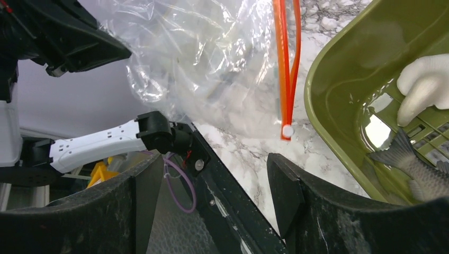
(1) The white mushroom, relative to the gripper: left side or right side? Reply in plain English.
Solution: In the photo, the white mushroom is found to the right of the gripper.
(2) Along the tool's pointing axis, how far past the tip is the olive-green tub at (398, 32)? Answer in inches. Reply in plain English.
Solution: The fingertips would come level with the olive-green tub after a forward move of 6.9 inches.
(3) Let me know the depth of the grey toy fish. Answer in inches. Reply in plain English.
Solution: In this image, the depth of the grey toy fish is roughly 10.2 inches.
